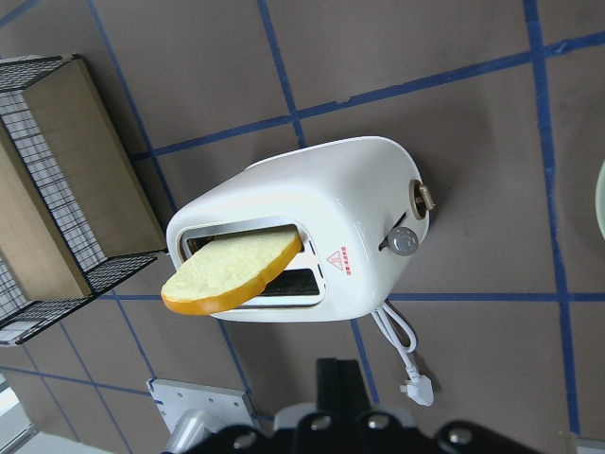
more distant of the surface at column 4, row 384 / the surface at column 418, row 200 = surface at column 4, row 384
nearer of the surface at column 424, row 295 and the surface at column 159, row 151 = surface at column 424, row 295
line length the surface at column 7, row 70 to the surface at column 159, row 151 (m) = 0.209
more remote of the surface at column 554, row 360 and the surface at column 7, row 70 = surface at column 7, row 70
est. distance the surface at column 315, row 126 to the surface at column 554, row 360 (m) = 0.370
